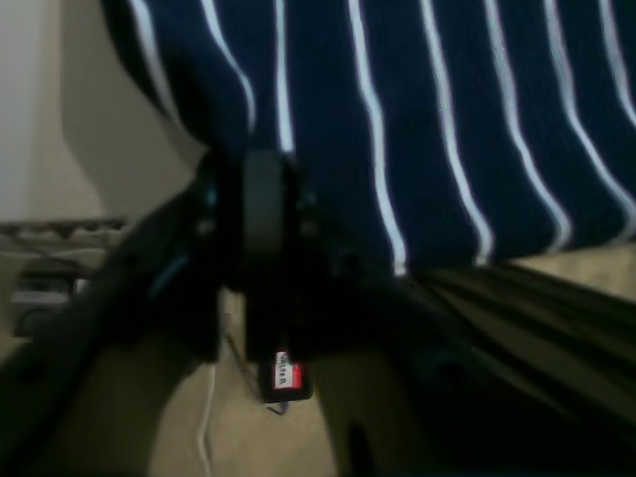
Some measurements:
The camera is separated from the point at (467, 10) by 18 centimetres.
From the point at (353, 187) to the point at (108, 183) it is 8 centimetres.
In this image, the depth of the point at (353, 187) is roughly 17 centimetres.
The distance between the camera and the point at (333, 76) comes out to 16 centimetres.
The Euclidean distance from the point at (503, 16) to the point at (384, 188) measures 8 centimetres.
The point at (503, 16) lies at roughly 19 centimetres from the camera.
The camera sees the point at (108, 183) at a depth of 15 centimetres.
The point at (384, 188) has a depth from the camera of 17 centimetres.
